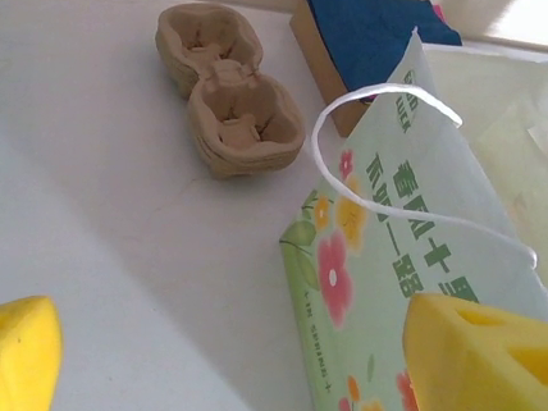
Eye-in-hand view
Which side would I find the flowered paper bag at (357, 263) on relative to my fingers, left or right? Right.
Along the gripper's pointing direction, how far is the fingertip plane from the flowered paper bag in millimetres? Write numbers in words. One hundred ninety-three millimetres.
